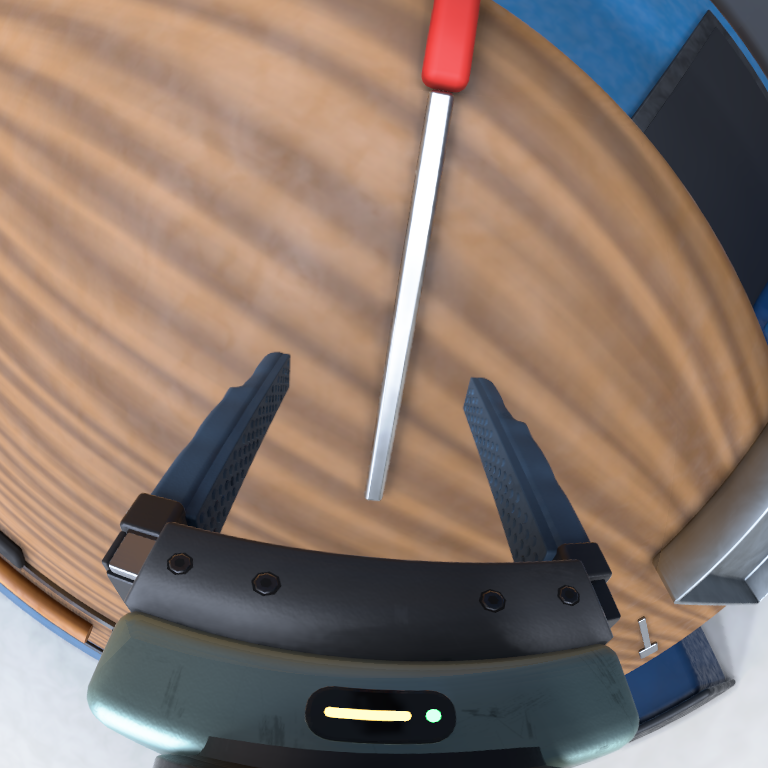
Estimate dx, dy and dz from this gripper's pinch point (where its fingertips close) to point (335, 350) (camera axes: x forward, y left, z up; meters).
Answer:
(0.090, 0.031, 0.022)

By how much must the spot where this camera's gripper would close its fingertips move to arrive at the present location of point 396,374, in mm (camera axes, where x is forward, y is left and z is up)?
(86, -11, 5)

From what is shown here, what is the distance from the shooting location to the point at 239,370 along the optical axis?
0.869 feet

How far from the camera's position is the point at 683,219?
20.5 centimetres

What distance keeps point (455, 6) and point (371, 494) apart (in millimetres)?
358

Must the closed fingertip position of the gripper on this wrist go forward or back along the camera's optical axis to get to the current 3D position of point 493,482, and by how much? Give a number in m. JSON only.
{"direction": "back", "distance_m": 0.049}

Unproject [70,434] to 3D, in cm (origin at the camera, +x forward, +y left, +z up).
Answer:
(29.8, 33.3, -5.4)

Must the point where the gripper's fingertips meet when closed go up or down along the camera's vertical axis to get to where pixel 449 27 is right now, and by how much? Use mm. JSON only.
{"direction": "up", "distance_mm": 204}

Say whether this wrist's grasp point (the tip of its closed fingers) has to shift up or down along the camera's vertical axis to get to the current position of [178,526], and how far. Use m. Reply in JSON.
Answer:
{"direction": "down", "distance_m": 0.027}

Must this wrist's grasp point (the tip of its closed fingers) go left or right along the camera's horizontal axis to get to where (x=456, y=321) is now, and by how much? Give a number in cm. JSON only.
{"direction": "right", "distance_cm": 5.1}

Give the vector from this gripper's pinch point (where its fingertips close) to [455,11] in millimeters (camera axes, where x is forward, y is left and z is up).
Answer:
(-30, -44, 215)

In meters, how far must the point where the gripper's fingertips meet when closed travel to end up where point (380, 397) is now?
0.097

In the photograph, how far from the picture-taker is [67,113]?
16.5 centimetres

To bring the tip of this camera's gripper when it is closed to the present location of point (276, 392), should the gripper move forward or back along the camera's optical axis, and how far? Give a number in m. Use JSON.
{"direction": "back", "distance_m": 0.027}

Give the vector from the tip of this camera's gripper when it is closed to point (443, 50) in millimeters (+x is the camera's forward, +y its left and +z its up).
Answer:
(-17, -36, 188)

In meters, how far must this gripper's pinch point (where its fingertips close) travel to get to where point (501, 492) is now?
0.077

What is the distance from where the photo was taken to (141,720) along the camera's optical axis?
0.026 m

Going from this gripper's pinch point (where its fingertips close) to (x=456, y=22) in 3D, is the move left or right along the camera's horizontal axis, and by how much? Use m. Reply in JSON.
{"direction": "right", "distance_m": 0.044}
